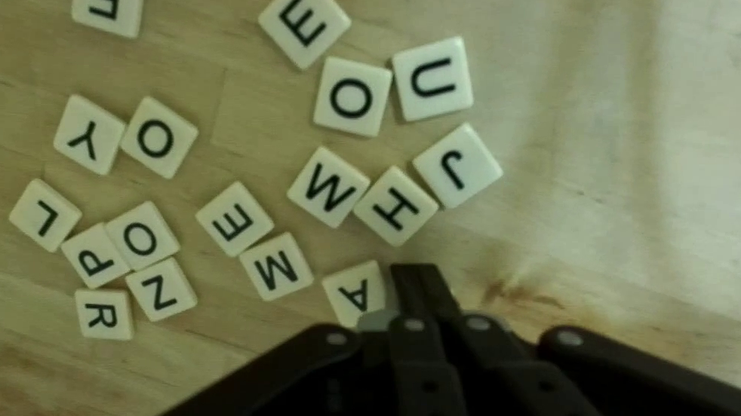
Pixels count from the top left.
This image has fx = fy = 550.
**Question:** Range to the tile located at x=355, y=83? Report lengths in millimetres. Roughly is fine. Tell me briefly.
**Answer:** Roughly 153 millimeters from the viewpoint.

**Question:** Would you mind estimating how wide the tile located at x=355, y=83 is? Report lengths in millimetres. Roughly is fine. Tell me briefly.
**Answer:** Just about 19 millimeters.

